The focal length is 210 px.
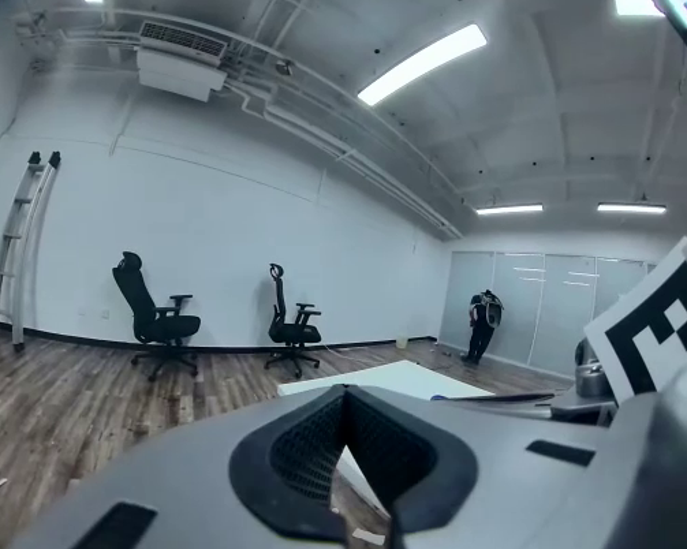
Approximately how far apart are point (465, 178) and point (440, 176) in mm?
538

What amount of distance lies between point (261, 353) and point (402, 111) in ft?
12.743

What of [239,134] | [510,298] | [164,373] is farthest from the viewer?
[510,298]

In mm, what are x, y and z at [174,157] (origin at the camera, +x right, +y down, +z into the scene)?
(-1751, -1253, 1647)

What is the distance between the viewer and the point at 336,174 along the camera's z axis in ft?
9.661

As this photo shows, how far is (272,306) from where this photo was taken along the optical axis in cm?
242.2

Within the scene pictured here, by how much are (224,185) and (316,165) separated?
1275mm

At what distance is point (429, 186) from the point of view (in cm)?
404.6

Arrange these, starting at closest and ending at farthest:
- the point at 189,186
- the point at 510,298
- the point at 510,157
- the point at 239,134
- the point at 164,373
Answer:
the point at 164,373, the point at 189,186, the point at 239,134, the point at 510,157, the point at 510,298

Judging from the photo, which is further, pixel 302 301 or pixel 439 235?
pixel 439 235

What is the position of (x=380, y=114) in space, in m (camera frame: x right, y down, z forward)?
(0.547, -2.405, 2.657)

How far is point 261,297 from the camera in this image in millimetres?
2332

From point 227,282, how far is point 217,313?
0.363 meters

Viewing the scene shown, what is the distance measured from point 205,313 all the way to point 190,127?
81.33 inches

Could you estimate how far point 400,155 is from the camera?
294.8cm

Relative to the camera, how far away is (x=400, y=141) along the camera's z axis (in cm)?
309.2

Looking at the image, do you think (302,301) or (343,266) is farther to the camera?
(343,266)

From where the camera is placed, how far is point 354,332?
328.6 centimetres

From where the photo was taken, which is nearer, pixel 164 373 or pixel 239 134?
pixel 164 373

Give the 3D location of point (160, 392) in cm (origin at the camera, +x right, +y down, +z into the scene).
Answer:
(-136.1, 85.3, 107.6)

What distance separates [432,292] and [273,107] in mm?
4634

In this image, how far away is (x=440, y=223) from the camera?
4.051m

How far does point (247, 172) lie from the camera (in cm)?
216.8
